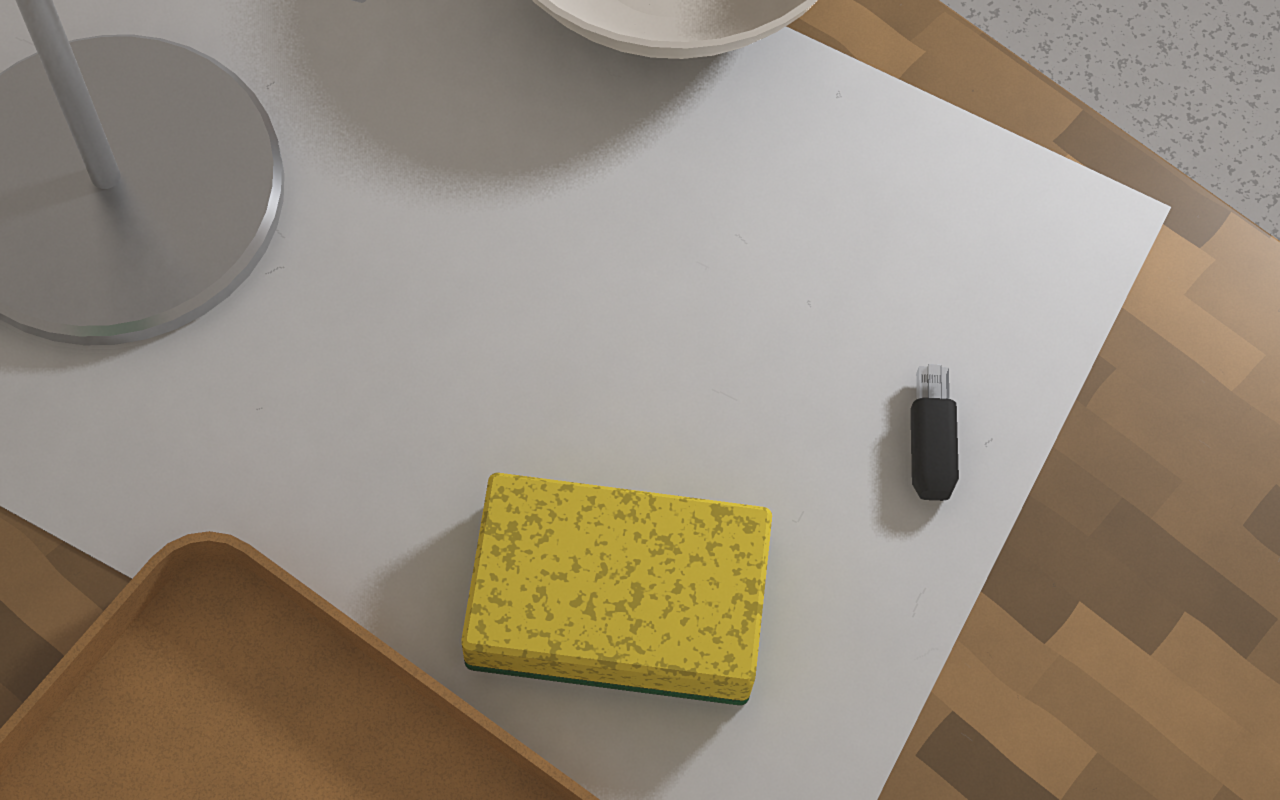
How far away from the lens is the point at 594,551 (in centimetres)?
72.6

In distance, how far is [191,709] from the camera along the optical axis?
724mm

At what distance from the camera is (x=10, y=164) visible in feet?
2.621

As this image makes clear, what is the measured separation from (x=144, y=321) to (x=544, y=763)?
23.3 centimetres

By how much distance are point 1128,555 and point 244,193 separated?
370 millimetres

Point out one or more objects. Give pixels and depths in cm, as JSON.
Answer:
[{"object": "plug", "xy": [934, 435], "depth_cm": 76.5}]

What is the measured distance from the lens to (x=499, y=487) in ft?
2.412

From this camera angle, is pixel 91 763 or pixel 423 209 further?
pixel 423 209

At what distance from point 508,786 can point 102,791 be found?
0.143 metres

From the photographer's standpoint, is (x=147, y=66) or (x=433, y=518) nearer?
(x=433, y=518)

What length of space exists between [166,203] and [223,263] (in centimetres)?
3.6

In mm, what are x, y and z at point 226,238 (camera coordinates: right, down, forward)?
(-162, -63, 789)

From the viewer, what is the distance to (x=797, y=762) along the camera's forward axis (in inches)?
28.62

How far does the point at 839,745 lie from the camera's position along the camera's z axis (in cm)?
73.0

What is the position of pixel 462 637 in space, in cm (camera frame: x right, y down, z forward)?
(-6.3, 8.4, 71.3)

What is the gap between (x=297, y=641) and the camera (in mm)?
735

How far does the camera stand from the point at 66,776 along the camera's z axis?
712 millimetres

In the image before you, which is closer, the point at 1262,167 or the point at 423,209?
the point at 423,209
